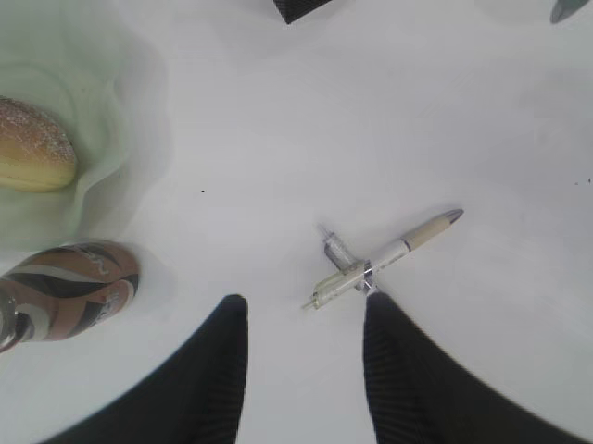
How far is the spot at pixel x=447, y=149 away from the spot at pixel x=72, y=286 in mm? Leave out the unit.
281
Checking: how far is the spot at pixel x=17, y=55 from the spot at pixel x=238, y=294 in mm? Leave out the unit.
255
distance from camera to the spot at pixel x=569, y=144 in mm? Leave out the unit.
361
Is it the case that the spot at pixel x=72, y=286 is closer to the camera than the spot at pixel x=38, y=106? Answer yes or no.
Yes
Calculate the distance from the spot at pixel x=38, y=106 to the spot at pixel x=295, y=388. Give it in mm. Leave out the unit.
298
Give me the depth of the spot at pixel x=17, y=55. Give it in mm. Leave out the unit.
359
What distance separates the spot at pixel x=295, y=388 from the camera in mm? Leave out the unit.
356
